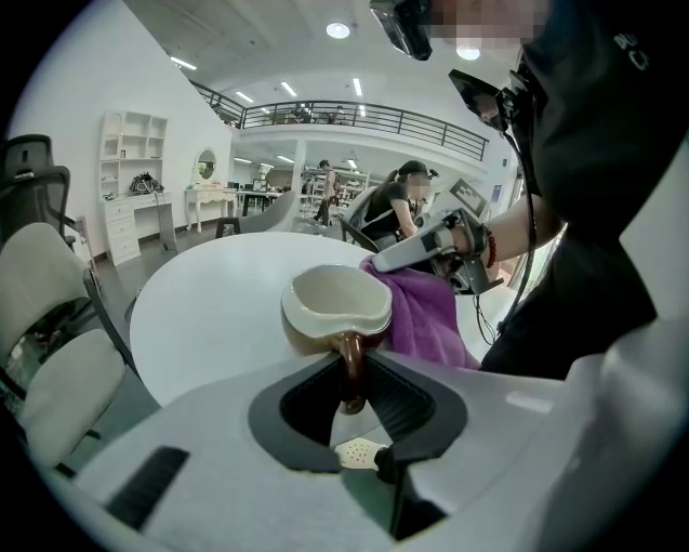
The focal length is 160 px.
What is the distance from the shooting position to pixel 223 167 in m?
2.564

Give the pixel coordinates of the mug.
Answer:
(336, 312)

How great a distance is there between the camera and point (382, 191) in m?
0.909

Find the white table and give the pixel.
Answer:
(214,312)

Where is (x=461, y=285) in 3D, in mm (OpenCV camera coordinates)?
(161, 13, 196)

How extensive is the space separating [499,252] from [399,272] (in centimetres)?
17.3

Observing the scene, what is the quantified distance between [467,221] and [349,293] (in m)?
0.172

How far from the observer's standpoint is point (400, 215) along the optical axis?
2.720 ft

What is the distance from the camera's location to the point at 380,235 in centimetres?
98.8

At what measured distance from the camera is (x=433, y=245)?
0.572ft

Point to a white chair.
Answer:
(71,391)

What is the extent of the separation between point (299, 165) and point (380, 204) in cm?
438.4

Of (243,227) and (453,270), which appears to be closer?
(453,270)

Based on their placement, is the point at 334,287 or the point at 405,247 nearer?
the point at 334,287

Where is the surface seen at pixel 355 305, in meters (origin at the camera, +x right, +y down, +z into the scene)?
(0.008, 0.023, 0.125)

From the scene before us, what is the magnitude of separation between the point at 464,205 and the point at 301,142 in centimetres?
520.4

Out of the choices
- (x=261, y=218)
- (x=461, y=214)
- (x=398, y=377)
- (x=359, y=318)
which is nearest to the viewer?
(x=398, y=377)

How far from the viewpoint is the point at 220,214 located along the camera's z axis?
2831 millimetres

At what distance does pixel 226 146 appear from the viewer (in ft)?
7.937

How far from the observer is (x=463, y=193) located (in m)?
0.183
